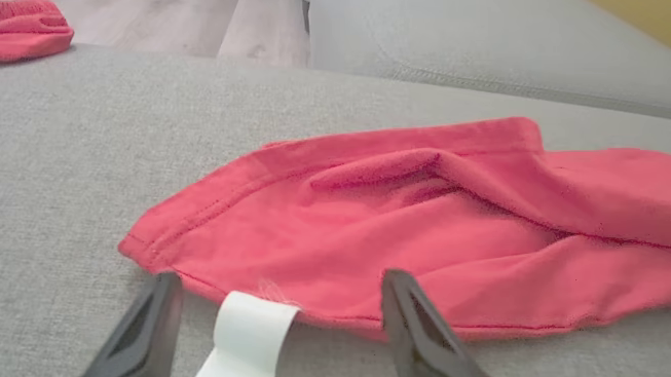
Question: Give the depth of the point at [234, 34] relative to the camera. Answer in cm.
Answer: 167.4 cm

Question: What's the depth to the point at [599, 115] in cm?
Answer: 45.7 cm

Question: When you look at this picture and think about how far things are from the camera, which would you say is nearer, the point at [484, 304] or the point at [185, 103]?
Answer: the point at [484, 304]

